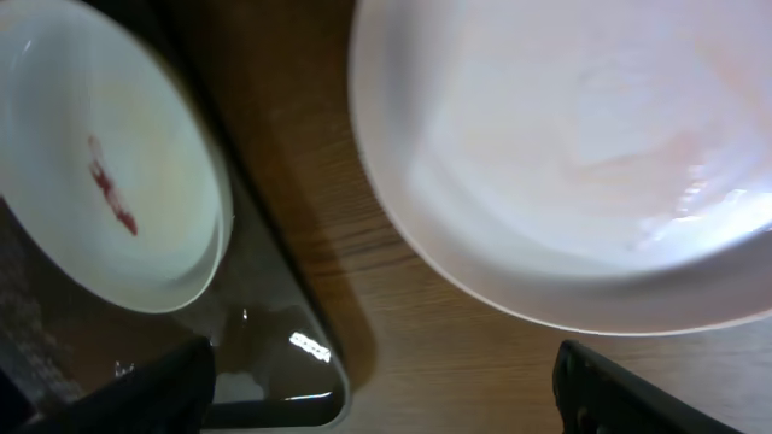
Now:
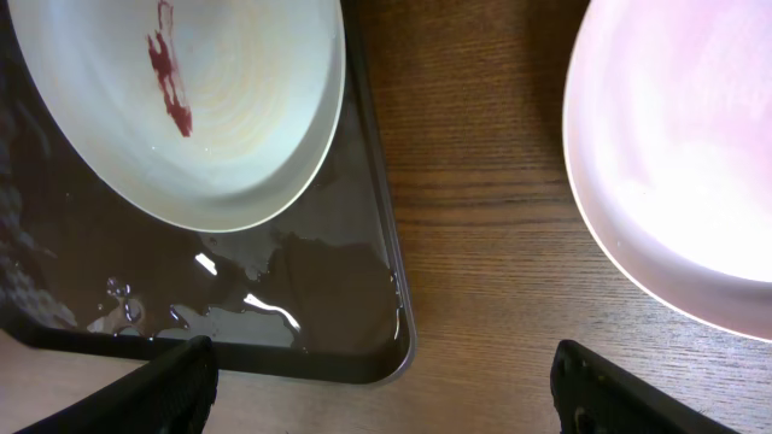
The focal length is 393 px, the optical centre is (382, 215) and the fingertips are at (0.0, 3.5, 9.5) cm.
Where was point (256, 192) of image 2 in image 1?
[194, 272]
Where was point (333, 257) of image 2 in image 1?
[269, 314]
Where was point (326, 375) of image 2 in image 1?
[296, 421]
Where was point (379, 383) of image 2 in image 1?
[334, 423]
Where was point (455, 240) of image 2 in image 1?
[359, 283]
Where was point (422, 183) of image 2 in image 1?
[317, 240]
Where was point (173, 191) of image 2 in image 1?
[136, 281]
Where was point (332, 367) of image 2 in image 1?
[299, 413]
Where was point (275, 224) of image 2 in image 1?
[220, 296]
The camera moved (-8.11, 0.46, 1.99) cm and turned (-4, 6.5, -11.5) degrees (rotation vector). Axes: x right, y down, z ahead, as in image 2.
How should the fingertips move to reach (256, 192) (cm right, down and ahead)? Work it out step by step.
In image 1: (194, 272)
Lens distortion: small
Without the rotation = (194, 272) rotated by (4, -6.5, 11.5) degrees = (132, 202)
Shift in x = 132 - 256 = -124 px
Pixels from centre = 132 - 382 = -250 px
Depth = (focal length * move right - pixels from centre * move ahead) / shift = (393 * (-8.11) - (-250) * 1.99) / (-124) = (-3187.23 - (-497.5)) / (-124) = -2689.73 / (-124) = 21.7 cm
Right of the camera = (x - centre x) * depth / focal length = (256 - 382) * 21.7 / 393 = -7.0 cm
Down from the camera = (y - centre y) * depth / focal length = (192 - 215) * 21.7 / 393 = -1.3 cm
From the fingertips = (right, down, depth) - fingertips = (-7.0, -1.3, 21.7) - (0.0, 3.5, 9.5) = (-7.0, -4.8, 12.2) cm
Would closing now pinch that exact spot? no
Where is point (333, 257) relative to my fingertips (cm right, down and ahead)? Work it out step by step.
In image 1: (269, 314)
Lens distortion: small
Without the rotation = (269, 314) rotated by (4, -6.5, 11.5) degrees = (205, 259)
Shift in x = 205 - 333 = -128 px
Pixels from centre = 205 - 382 = -177 px
Depth = (focal length * move right - pixels from centre * move ahead) / shift = (393 * (-8.11) - (-177) * 1.99) / (-128) = (-3187.23 - (-352.23)) / (-128) = -2835 / (-128) = 22.1 cm
Right of the camera = (x - centre x) * depth / focal length = (333 - 382) * 22.1 / 393 = -2.8 cm
Down from the camera = (y - centre y) * depth / focal length = (257 - 215) * 22.1 / 393 = 2.4 cm
From the fingertips = (right, down, depth) - fingertips = (-2.8, 2.4, 22.1) - (0.0, 3.5, 9.5) = (-2.8, -1.1, 12.6) cm
Would closing now pinch that exact spot? no
